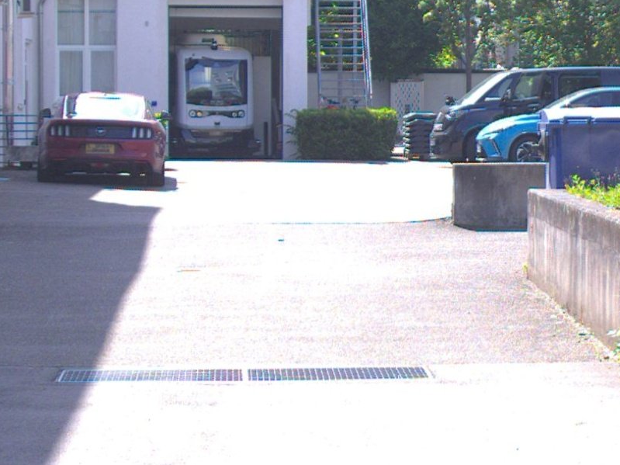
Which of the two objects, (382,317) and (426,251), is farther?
(426,251)

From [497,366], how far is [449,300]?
378 centimetres

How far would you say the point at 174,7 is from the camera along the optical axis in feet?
185

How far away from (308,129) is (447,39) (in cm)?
1190

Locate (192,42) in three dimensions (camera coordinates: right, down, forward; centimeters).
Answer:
(-250, -402, 5661)

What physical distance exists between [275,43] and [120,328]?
50.7 metres

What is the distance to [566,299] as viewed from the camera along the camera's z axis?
19004 mm

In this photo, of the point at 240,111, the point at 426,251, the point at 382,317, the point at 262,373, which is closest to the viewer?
the point at 262,373

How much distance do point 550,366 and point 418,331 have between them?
2098 mm

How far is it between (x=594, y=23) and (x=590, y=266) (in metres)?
45.5

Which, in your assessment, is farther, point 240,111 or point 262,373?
point 240,111

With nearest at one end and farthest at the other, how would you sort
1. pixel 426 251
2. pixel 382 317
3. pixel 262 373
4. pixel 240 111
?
pixel 262 373 → pixel 382 317 → pixel 426 251 → pixel 240 111

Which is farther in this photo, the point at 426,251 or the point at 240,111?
the point at 240,111

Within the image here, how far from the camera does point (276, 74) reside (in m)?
58.5

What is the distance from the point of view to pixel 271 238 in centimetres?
2592

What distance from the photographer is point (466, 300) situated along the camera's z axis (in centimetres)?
1895

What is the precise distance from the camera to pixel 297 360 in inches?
610

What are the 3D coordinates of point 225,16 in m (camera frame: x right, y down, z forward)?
(-1.98, -5.00, 62.16)

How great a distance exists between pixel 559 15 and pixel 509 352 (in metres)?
47.2

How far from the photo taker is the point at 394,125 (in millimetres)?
54666

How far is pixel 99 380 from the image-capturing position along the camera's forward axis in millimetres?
14729

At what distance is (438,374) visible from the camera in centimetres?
1499

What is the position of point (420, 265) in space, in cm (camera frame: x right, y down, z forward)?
(94, 28, 2257)
